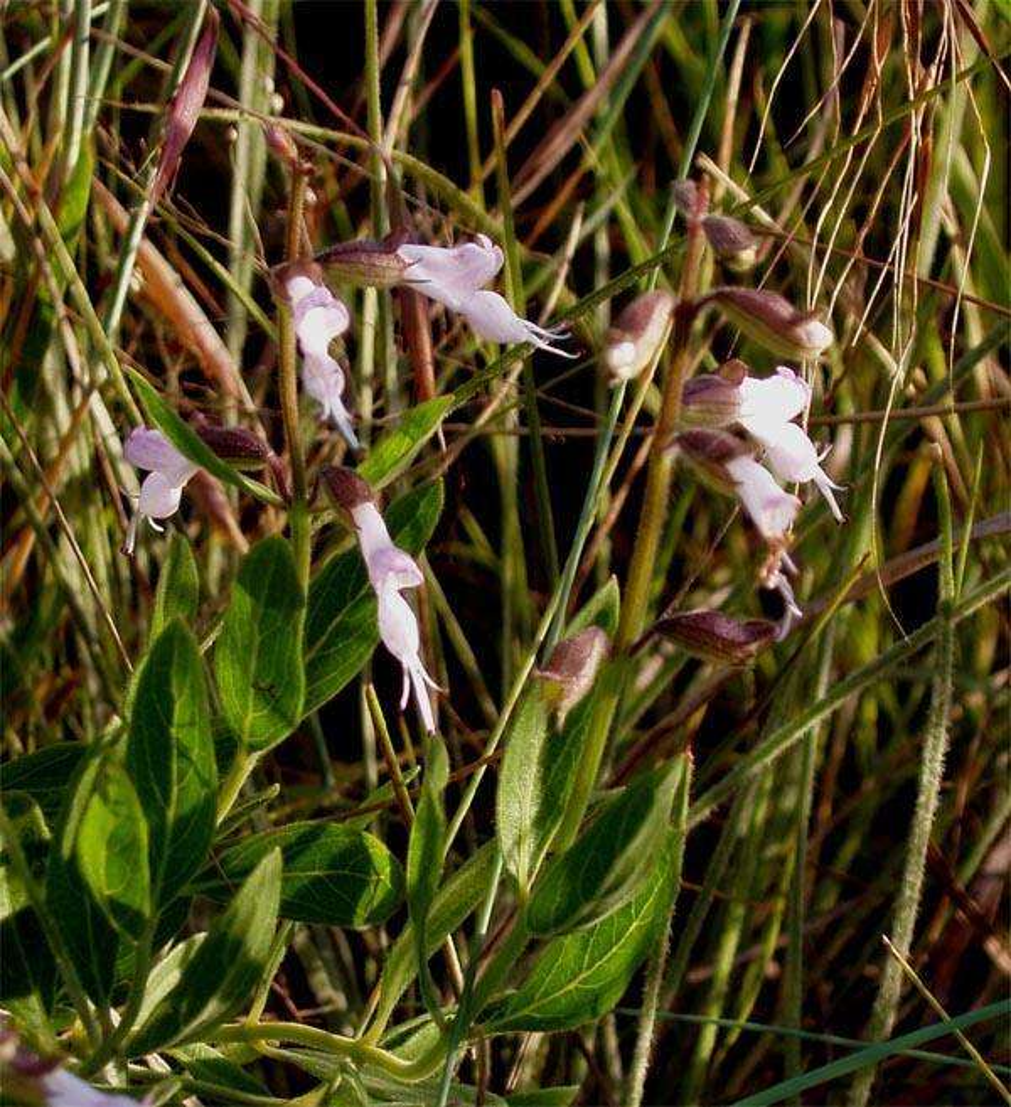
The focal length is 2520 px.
**What depth would a depth sensor at the camera report for the green leaf at x=174, y=757?
A: 0.161 m
B: 0.102 m
C: 0.254 m
D: 0.400 m**
C

**What depth would a depth sensor at the camera report for the plant stem at x=924, y=802?
A: 0.213 m
B: 0.320 m**
B

**What depth would a depth sensor at the camera report for the curved flower tube at x=469, y=292?
A: 0.137 m
B: 0.271 m**
B

**What's the overall length of the curved flower tube at x=469, y=292, in meters?**
0.022 m.

**Tell me the width of the curved flower tube at x=469, y=292 in the real world. Measure in meters.**
0.008 m.

